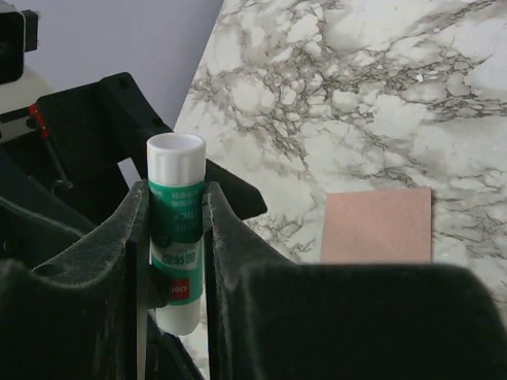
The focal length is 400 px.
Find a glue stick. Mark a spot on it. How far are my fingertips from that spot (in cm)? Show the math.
Where the fingertips would meet: pixel (182, 190), depth: about 14.9 cm
Glue stick: pixel (176, 154), depth: about 12.8 cm
Forward = object depth - fingertip depth = 12.8 - 14.9 = -2.1 cm
Right of the fingertips: about -0.1 cm
Down from the fingertips: about -1.4 cm
Straight-line distance = sqrt(forward^2 + right^2 + down^2) = sqrt((-2.1)^2 + (-0.1)^2 + (-1.4)^2) = 2.5 cm
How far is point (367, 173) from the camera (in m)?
0.385
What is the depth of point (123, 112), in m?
0.228
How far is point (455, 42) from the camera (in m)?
0.351
